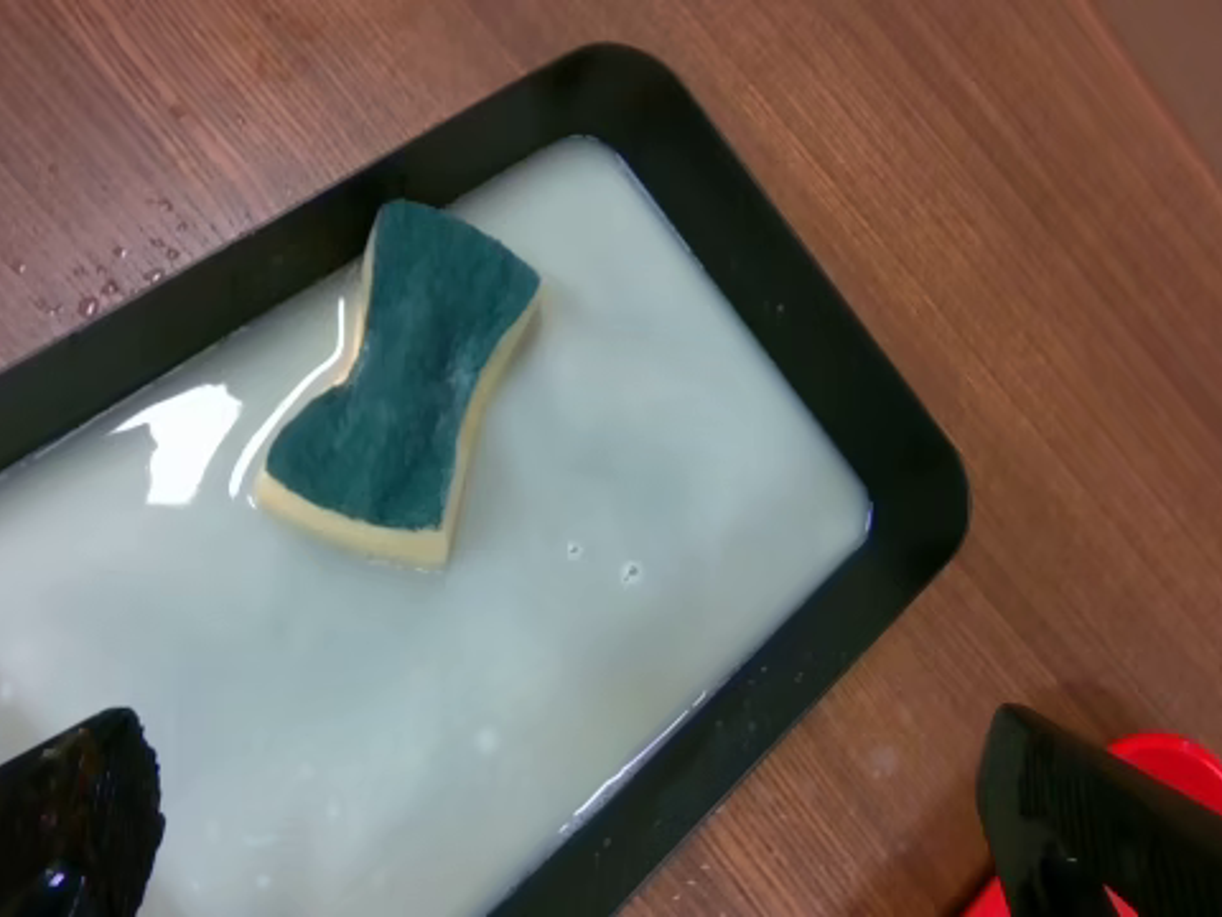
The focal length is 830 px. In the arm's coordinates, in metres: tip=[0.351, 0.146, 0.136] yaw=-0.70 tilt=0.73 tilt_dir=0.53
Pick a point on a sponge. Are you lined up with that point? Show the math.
Sponge: at (360, 480)
Going straight down, the gripper lands at: (415, 688)
Error right in the image: about -0.020 m
Error up in the image: about 0.053 m
Image right, in the arm's axes = (cos(yaw), sin(yaw)) = (cos(-0.70), sin(-0.70)) = (0.765, -0.644)
Image up, in the arm's axes = (-sin(yaw), cos(yaw)) = (0.644, 0.765)
Move = error right * image right + error up * image up = -0.020 * (0.765, -0.644) + 0.053 * (0.644, 0.765) = (0.019, 0.053) m
Goal = tip + move = (0.351, 0.146) + (0.019, 0.053) = (0.370, 0.199) m
Length of the move = sqrt(0.019^2 + 0.053^2) = 0.056 m
Lined up (within 0.02 m)? 0.056 >= 0.02, so no
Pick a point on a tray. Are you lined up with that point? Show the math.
Tray: at (604, 92)
Going straight down, the gripper lands at: (415, 688)
Error right in the image: about 0.050 m
Error up in the image: about 0.186 m
Image right, in the arm's axes = (cos(yaw), sin(yaw)) = (cos(-0.70), sin(-0.70)) = (0.765, -0.644)
Image up, in the arm's axes = (-sin(yaw), cos(yaw)) = (0.644, 0.765)
Move = error right * image right + error up * image up = 0.050 * (0.765, -0.644) + 0.186 * (0.644, 0.765) = (0.158, 0.110) m
Goal = tip + move = (0.351, 0.146) + (0.158, 0.110) = (0.509, 0.256) m
Length of the move = sqrt(0.158^2 + 0.110^2) = 0.193 m
Lined up (within 0.02 m)? 0.193 >= 0.02, so no
